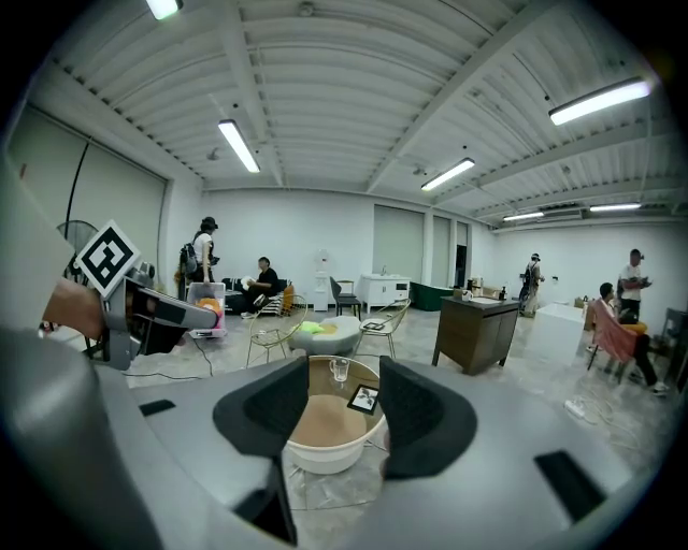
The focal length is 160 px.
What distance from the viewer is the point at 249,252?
3.146 meters

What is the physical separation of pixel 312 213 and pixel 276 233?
871 mm

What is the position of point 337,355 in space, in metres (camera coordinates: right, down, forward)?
(-0.061, 0.835, 1.691)

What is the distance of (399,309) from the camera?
355.8 cm

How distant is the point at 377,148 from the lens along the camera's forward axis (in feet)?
6.774

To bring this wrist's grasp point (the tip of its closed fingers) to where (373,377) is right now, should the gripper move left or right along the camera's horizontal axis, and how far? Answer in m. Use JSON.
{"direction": "right", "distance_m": 0.169}

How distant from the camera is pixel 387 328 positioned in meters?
1.406

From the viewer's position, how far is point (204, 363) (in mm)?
1219

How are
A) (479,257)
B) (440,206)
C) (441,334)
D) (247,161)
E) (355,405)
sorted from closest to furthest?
(355,405), (441,334), (247,161), (440,206), (479,257)

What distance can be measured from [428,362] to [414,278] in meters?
2.842

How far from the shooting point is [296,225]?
10.737 feet

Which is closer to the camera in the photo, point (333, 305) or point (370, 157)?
point (370, 157)

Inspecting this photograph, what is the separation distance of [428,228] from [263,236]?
399.4 centimetres

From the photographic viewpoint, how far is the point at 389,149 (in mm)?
2057

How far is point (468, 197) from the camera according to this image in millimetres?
3074

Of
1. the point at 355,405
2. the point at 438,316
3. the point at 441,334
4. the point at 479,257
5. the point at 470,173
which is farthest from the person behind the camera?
the point at 479,257

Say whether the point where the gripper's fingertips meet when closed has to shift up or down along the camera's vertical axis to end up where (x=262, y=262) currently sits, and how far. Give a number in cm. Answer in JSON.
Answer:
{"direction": "up", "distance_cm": 36.8}

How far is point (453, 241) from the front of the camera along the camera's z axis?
407.1cm

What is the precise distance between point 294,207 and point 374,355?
315.6cm

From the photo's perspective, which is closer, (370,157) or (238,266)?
(370,157)

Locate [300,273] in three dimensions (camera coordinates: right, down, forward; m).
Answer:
(-0.896, -0.127, 3.383)

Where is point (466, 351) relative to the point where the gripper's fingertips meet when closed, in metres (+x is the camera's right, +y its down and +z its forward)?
(1.033, 0.550, 0.984)

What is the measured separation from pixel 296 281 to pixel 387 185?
2.932 meters

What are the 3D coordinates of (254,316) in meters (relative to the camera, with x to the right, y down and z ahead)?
(-1.587, 0.666, 2.673)

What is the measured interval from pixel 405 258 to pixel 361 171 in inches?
90.38

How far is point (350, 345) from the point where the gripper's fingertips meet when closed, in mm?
1602

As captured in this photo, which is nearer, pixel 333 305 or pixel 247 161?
pixel 247 161
